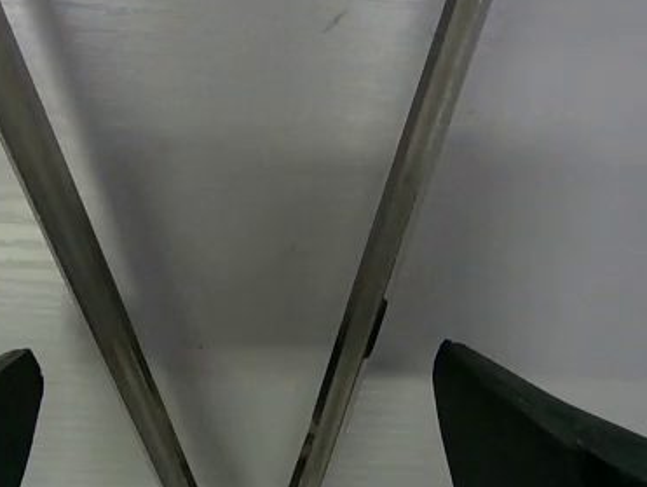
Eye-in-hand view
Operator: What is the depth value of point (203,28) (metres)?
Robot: 0.136 m.
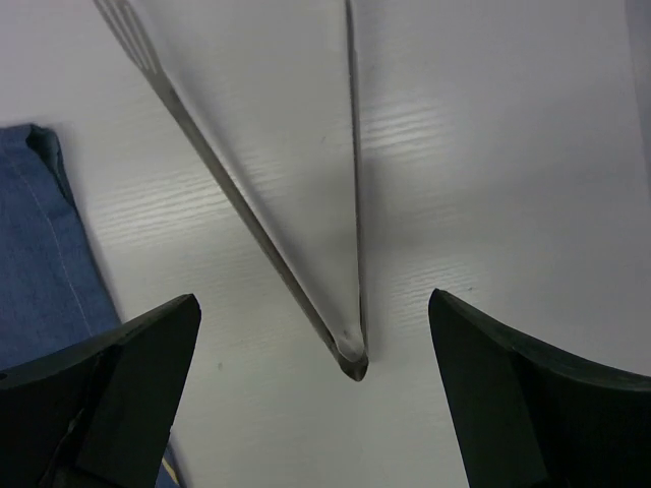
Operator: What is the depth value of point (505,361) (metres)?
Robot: 0.084 m.
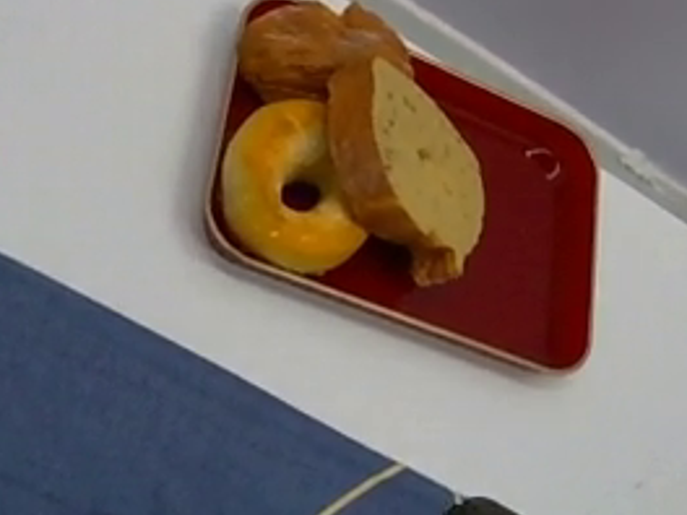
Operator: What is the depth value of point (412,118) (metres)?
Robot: 0.548 m.
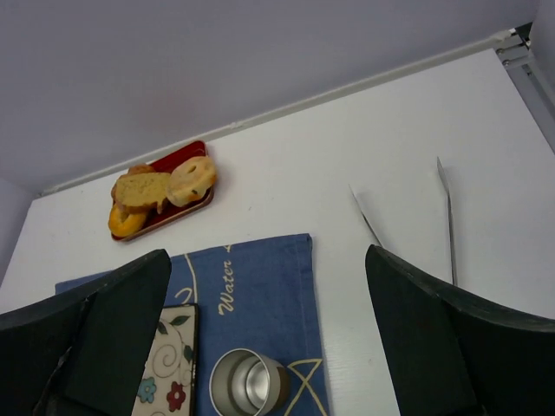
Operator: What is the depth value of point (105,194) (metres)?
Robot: 0.784 m.
